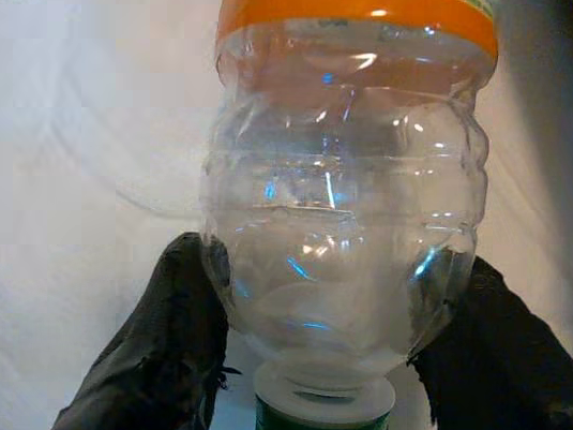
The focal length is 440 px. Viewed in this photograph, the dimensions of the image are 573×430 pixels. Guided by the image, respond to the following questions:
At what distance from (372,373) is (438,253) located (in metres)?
0.03

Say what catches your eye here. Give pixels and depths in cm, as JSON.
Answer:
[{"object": "orange label", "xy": [357, 2], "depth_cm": 6.1}]

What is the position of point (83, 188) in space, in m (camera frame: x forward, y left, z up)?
(0.129, 0.061, 0.008)

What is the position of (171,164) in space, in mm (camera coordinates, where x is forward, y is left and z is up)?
(132, 35, 15)

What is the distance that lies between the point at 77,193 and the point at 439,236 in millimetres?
105

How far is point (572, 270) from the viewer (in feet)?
0.45

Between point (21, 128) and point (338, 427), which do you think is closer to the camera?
point (338, 427)

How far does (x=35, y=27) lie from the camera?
133 millimetres

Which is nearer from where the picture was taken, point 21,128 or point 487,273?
point 487,273

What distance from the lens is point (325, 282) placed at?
0.07 m

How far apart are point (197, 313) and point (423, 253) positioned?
39mm

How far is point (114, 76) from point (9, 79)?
1.21 inches

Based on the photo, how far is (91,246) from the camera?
0.421 ft

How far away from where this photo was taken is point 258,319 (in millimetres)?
75

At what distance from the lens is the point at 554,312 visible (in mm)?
138

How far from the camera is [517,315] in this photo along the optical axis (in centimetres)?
6.8

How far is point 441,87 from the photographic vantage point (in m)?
0.07
